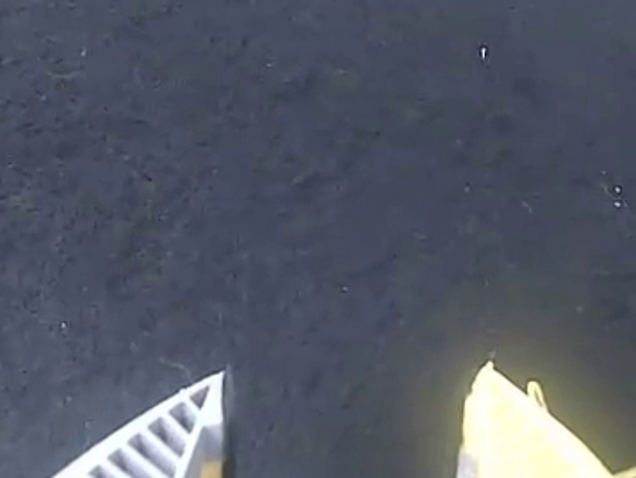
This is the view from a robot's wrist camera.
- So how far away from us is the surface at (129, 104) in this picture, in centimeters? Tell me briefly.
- Around 25.3 centimeters.
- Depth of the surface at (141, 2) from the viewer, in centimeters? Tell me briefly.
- Roughly 27.6 centimeters.
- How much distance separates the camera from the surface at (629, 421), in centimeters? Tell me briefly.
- 21.1 centimeters, roughly.
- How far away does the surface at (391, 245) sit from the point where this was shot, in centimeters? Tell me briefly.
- About 23.3 centimeters.
